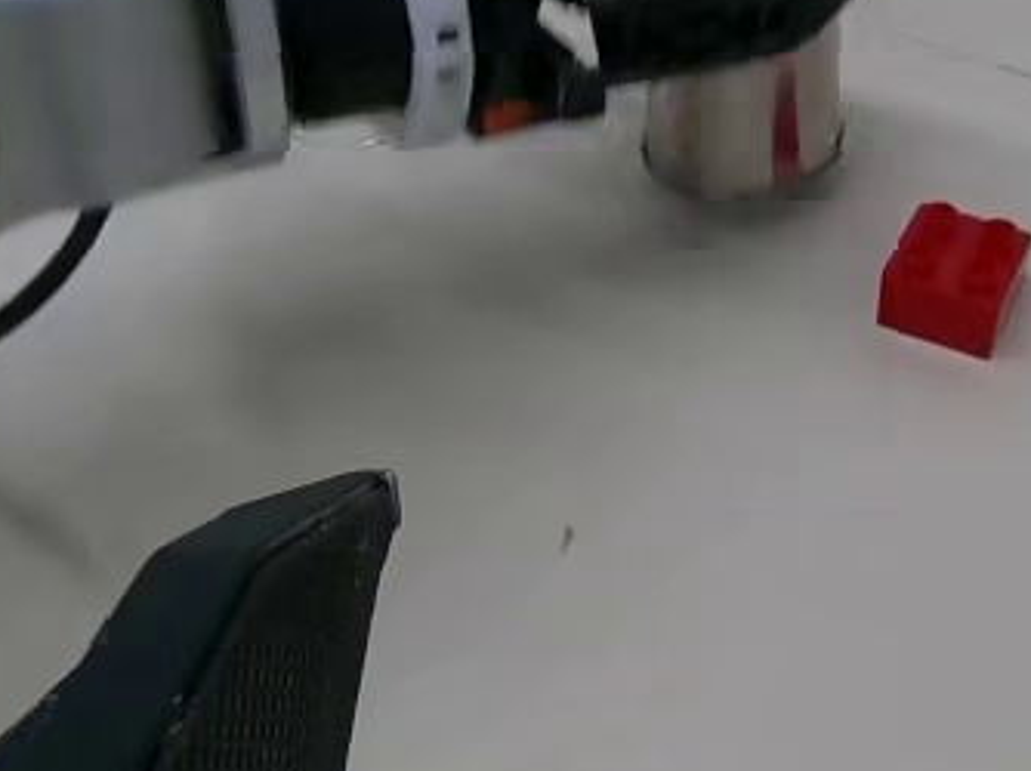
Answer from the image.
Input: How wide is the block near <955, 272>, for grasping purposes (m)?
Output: 0.033 meters.
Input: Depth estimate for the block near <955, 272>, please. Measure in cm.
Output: 30.4 centimeters.
